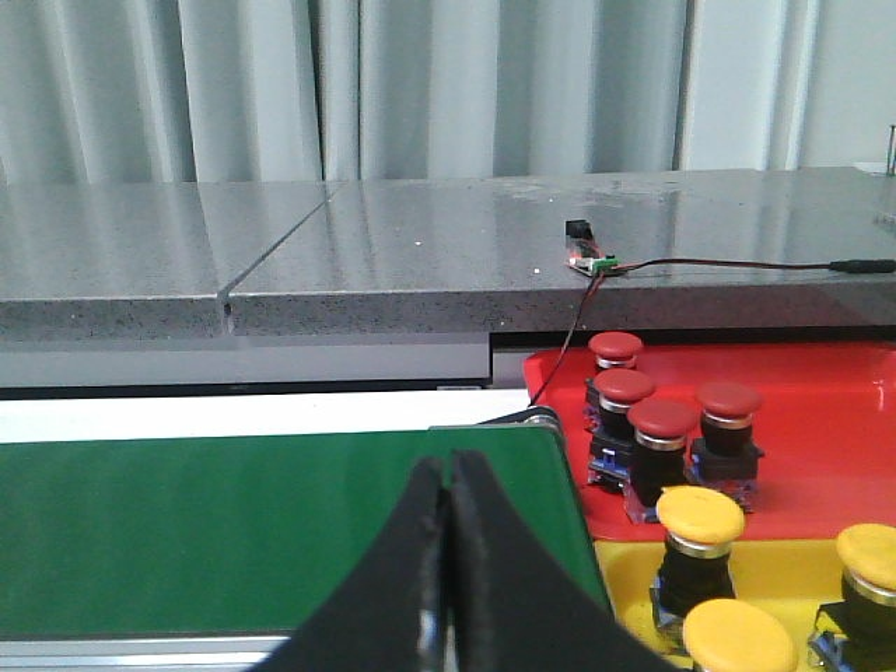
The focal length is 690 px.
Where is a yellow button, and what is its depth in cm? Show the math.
Pixel: (730, 636)
Endpoints: (683, 635), (788, 635)
Size in the image = 788 − 683 = 105 px
Real size ≈ 3.5 cm
Distance from the camera = focal length × real size ÷ size in the image = 690 × 3.5 ÷ 105 = 23.0 cm
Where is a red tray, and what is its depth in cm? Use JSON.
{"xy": [826, 419], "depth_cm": 53.9}
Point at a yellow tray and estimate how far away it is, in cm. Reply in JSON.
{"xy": [786, 577], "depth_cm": 36.1}
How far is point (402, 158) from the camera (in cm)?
118.7
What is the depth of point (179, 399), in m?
0.613
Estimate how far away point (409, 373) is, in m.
0.613
